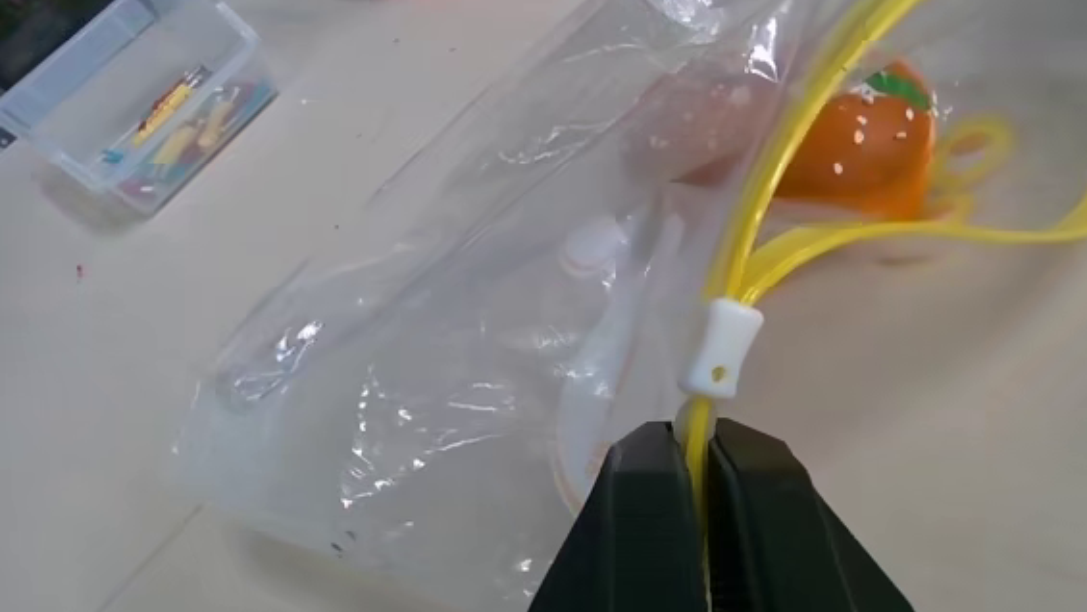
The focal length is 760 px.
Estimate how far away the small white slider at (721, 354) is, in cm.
8.5
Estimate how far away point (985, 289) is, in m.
0.154
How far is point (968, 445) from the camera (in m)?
0.138
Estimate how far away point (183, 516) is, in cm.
21.2
